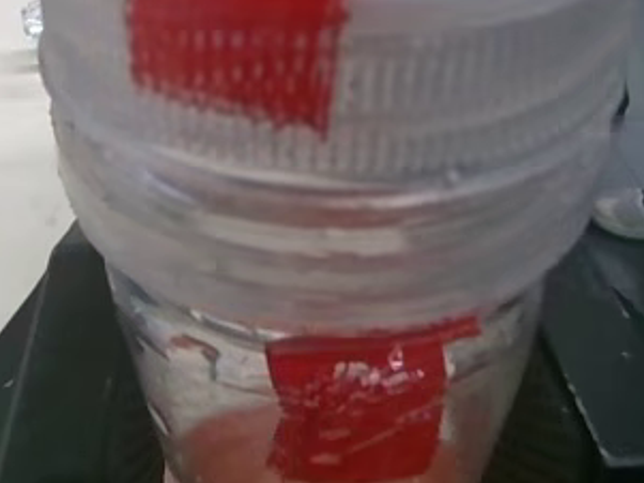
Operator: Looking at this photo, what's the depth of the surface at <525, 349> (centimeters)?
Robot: 6.5 cm
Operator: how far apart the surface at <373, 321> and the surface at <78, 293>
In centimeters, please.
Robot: 2.5 cm
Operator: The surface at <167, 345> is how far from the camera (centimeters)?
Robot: 6.0 cm
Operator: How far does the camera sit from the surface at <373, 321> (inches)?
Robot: 2.2 in
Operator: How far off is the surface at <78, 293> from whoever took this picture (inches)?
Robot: 2.6 in
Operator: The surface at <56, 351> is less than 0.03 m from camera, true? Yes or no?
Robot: No
